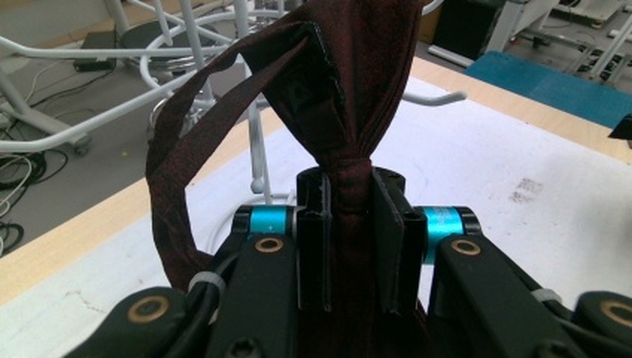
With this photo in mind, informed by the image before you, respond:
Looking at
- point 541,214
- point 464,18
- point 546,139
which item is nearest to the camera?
point 541,214

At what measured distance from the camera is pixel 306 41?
0.283 feet

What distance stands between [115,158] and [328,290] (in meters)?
1.50

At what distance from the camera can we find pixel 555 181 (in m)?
0.39

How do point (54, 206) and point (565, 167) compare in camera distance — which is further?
point (54, 206)

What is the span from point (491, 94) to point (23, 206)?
1505 millimetres

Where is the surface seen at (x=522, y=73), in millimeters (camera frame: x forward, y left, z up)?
(1496, -960, 490)

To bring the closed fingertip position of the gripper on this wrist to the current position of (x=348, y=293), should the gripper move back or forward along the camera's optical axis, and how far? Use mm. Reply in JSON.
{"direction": "back", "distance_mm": 21}

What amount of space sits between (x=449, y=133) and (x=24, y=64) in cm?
234.2

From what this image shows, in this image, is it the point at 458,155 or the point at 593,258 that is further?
the point at 458,155

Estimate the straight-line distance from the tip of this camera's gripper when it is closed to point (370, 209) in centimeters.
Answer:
2.2

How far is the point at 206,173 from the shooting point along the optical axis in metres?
0.38

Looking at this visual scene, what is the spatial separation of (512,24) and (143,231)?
197.0 cm

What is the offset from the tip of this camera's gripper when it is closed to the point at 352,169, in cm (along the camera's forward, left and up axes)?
(-2.3, -0.1, 1.0)

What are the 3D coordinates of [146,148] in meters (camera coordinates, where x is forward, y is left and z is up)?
(1.383, 0.727, 0.132)

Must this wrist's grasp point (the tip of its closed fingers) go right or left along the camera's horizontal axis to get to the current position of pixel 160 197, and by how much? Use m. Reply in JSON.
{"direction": "left", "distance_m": 0.056}

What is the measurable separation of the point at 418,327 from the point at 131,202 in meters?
0.36

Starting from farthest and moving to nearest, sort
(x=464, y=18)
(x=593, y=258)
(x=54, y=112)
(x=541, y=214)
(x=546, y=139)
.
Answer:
(x=464, y=18)
(x=54, y=112)
(x=546, y=139)
(x=541, y=214)
(x=593, y=258)

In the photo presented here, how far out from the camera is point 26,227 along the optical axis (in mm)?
1104

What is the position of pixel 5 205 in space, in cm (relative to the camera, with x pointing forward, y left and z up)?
(115.7, 111.9, -9.3)

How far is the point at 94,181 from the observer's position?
4.106 feet

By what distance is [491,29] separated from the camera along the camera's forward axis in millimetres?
1754

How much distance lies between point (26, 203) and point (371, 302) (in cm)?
152.0

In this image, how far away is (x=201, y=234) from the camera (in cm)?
32.3

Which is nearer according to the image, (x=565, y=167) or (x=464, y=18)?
(x=565, y=167)

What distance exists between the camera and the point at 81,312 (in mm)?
267

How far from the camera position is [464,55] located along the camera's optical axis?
1.92 metres
